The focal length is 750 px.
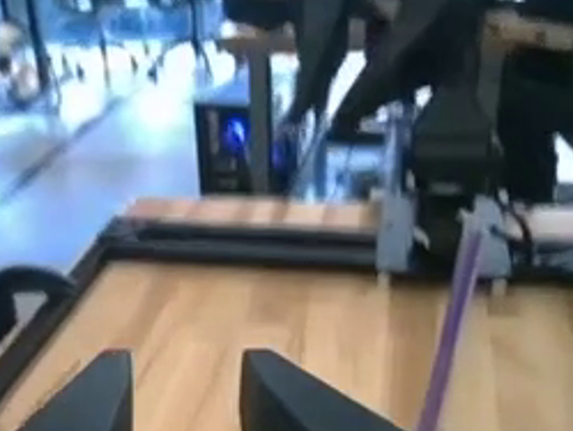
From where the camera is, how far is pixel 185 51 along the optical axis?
4885 millimetres

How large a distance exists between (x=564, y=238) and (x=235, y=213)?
14.77 inches

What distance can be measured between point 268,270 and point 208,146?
6.792 feet

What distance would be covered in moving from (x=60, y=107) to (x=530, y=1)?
4.71m

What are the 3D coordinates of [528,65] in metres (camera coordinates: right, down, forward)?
(0.107, -0.068, 0.379)

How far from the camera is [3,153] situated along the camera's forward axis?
4018mm

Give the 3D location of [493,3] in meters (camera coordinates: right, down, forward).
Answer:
(0.091, -0.096, 0.373)

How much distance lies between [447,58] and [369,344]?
382 mm

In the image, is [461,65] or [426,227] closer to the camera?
[461,65]

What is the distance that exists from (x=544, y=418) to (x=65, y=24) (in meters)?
4.76

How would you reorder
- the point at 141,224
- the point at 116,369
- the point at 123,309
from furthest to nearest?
the point at 141,224 > the point at 123,309 > the point at 116,369

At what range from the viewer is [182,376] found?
0.67 metres

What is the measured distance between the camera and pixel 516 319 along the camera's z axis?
756 mm

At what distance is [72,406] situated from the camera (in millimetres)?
80

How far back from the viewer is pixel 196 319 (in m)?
0.76

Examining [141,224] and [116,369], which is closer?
[116,369]

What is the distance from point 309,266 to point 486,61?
0.48 m

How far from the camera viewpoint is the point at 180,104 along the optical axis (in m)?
4.62

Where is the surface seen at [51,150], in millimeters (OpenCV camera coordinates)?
(-1303, -364, 4009)

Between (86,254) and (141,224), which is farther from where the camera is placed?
(141,224)

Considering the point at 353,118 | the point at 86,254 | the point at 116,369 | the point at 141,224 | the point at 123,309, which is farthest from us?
the point at 141,224

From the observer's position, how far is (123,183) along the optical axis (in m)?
3.49

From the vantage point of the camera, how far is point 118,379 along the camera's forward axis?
0.09 m
